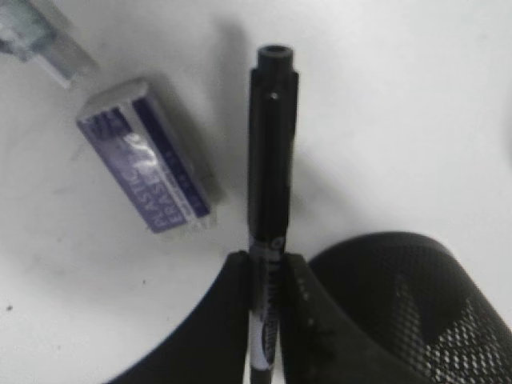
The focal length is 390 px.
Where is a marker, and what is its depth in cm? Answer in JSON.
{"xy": [274, 79], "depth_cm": 7.9}
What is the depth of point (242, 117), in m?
0.12
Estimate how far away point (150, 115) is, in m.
0.09
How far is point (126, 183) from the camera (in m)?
0.10
